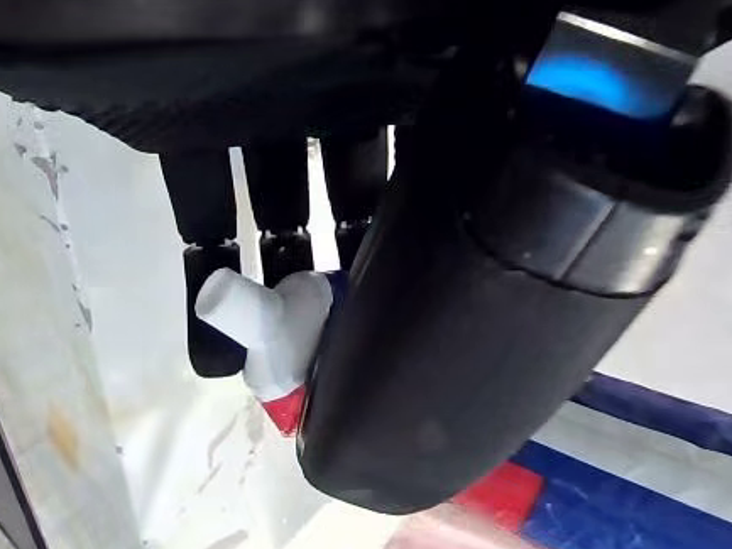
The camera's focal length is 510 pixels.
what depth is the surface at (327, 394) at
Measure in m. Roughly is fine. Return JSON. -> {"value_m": 0.08}
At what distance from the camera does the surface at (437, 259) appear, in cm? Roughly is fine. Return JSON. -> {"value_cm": 5}
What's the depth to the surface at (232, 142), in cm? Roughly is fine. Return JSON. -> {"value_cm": 8}
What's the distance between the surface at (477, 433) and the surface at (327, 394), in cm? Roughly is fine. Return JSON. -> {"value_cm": 2}
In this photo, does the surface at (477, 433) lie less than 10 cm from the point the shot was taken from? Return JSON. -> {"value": true}
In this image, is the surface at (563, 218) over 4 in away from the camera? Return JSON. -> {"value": false}
